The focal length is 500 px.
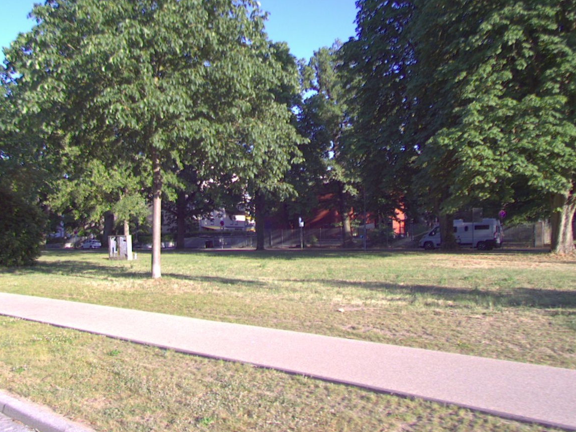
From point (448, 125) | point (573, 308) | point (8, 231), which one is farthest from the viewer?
point (448, 125)

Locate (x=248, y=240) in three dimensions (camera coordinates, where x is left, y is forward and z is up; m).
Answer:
(5.89, 72.81, -3.44)

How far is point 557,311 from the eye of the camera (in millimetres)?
7505

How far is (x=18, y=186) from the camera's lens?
1721 centimetres

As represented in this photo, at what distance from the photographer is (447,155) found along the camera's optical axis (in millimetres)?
19809

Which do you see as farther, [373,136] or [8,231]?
[373,136]

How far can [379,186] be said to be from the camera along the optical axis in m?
32.1

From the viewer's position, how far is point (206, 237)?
73501 mm

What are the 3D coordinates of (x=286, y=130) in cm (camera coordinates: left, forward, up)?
(7, 1179, 194)

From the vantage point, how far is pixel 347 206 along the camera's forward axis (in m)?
54.3

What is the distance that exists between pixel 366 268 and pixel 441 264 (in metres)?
2.80

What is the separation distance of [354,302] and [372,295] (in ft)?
4.01

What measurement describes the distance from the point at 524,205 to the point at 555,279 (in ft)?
107

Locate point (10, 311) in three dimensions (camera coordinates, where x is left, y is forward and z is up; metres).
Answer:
(5.20, 8.84, -1.74)

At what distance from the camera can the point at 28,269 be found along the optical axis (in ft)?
64.3

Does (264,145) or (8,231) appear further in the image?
(8,231)

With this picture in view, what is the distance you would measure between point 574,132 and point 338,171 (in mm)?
29505

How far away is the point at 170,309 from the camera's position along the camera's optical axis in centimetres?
881

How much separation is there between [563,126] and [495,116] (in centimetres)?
213

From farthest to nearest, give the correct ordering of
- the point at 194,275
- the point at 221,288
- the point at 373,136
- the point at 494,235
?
the point at 494,235 → the point at 373,136 → the point at 194,275 → the point at 221,288

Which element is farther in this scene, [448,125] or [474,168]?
[448,125]

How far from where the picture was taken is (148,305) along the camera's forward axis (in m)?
9.28

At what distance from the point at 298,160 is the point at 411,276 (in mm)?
4678
